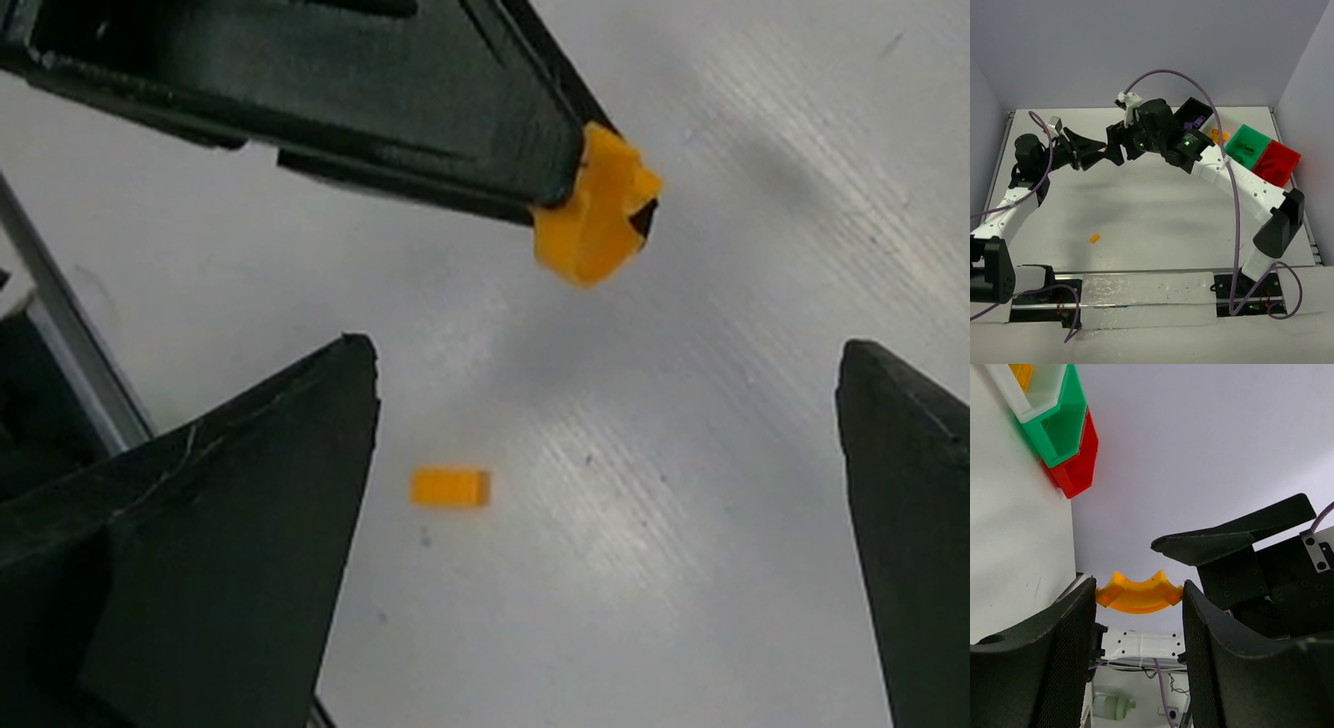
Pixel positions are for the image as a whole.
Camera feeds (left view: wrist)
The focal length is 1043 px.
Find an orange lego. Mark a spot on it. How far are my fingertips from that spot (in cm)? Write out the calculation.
Where the fingertips would meet: at (602, 365), depth ≈ 14.9 cm
Orange lego: at (450, 488), depth ≈ 45.6 cm
Forward = object depth − fingertip depth = 45.6 − 14.9 = 30.7 cm
Right of the fingertips ≈ -7.8 cm
Down from the fingertips ≈ 9.2 cm
Total distance = √(forward² + right² + down²) = √(30.7² + (-7.8)² + 9.2²) = 33.0 cm
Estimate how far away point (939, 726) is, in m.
0.098
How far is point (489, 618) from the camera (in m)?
0.446
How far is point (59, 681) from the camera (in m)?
0.071
